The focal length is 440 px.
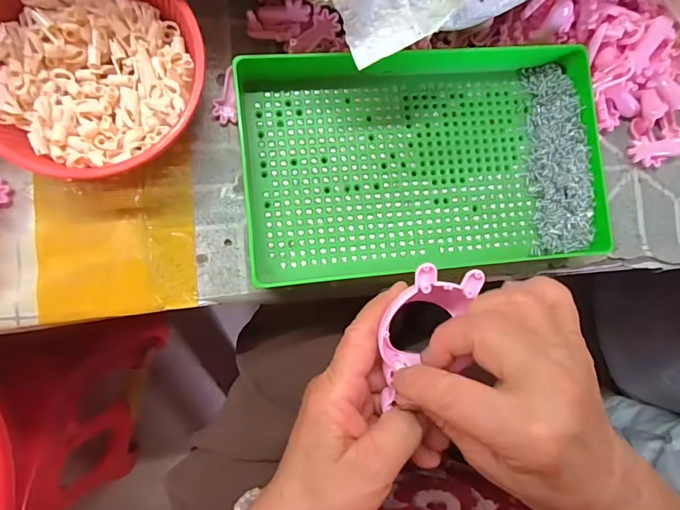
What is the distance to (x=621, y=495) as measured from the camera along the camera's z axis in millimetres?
213

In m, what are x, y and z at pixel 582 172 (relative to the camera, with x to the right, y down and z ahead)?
(0.170, -0.058, 0.307)

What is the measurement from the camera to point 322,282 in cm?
30.9

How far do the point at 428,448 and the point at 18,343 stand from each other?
1.841 feet

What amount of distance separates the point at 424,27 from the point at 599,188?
16.5cm

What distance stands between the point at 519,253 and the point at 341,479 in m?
0.20

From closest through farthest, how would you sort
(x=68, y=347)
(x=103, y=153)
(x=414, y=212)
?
(x=103, y=153) < (x=414, y=212) < (x=68, y=347)

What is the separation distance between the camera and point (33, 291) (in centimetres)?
28.7

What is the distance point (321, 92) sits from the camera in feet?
1.01

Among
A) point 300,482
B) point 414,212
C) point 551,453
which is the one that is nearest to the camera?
point 551,453

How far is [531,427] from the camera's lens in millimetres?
190

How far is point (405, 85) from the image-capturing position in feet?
1.03

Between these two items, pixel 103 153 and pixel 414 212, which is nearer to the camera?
pixel 103 153

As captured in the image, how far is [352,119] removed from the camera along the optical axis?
12.21 inches

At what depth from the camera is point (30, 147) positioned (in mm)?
264

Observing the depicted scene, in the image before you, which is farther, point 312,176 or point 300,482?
point 312,176

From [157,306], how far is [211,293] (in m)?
0.04

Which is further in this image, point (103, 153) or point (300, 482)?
point (103, 153)

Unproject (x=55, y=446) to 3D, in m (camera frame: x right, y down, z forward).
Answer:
(-0.395, 0.265, 0.607)

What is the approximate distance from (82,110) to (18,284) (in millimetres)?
121

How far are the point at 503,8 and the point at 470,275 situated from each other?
0.610 ft

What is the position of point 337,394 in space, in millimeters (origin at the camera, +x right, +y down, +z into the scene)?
(-1, 73, 229)

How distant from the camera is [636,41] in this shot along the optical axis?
31.5 centimetres
